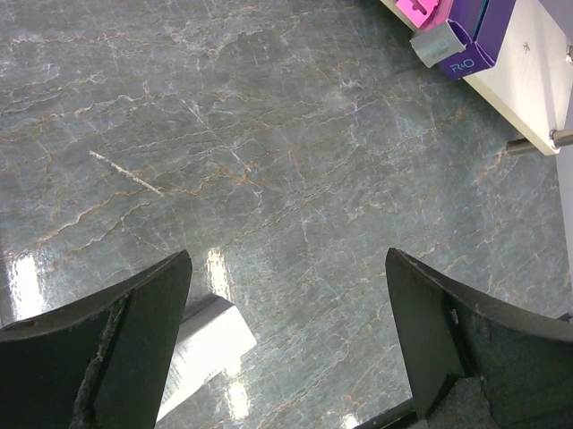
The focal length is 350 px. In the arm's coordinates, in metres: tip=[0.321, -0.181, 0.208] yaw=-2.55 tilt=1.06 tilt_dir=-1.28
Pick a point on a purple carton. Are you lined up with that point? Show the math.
Purple carton: at (478, 57)
Where the gripper would land if lowered straight down: (189, 256)
Error right in the picture ≈ 0.269 m
Error up in the picture ≈ 0.207 m
Picture right, in the arm's axes = (cos(yaw), sin(yaw)) = (cos(-2.55), sin(-2.55)) = (-0.830, -0.558)
Picture up, in the arm's axes = (-sin(yaw), cos(yaw)) = (0.558, -0.830)
Move = error right × picture right + error up × picture up = 0.269 × (-0.830, -0.558) + 0.207 × (0.558, -0.830) = (-0.108, -0.322) m
Goal = tip + move = (0.321, -0.181) + (-0.108, -0.322) = (0.213, -0.503) m
Distance to move = √((-0.108)² + (-0.322)²) = 0.340 m
Lined up (within 0.02 m)? 0.340 ≥ 0.02, so no
